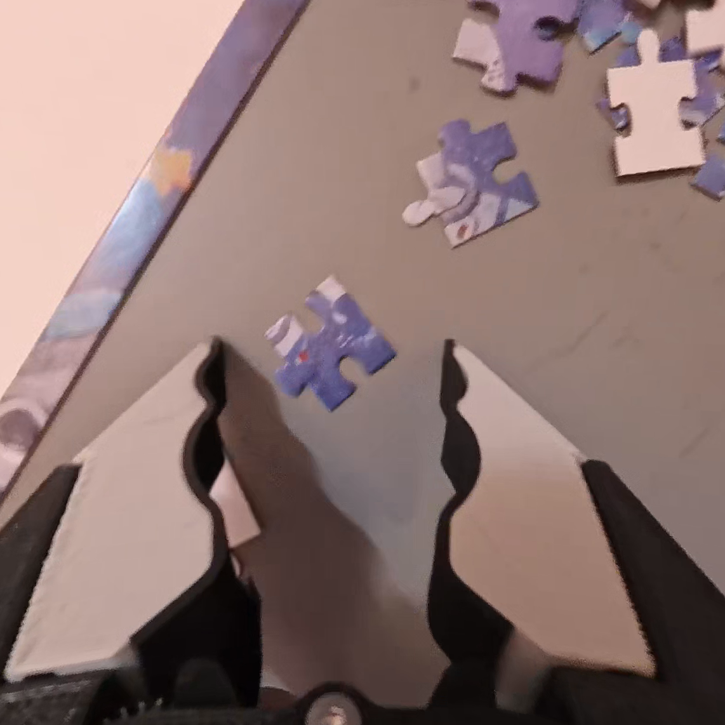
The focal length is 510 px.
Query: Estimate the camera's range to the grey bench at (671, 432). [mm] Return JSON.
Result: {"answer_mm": 169}
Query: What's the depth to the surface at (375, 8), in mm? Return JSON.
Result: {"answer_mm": 158}
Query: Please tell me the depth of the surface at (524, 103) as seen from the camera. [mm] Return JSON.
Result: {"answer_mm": 163}
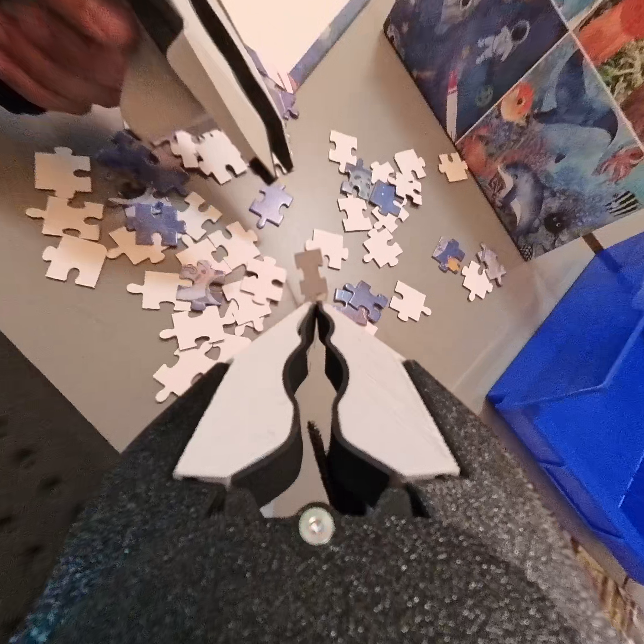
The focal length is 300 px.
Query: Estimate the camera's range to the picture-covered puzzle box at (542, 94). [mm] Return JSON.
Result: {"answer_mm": 271}
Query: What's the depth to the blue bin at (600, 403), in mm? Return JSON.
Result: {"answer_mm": 320}
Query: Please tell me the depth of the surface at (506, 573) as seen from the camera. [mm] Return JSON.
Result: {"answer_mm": 44}
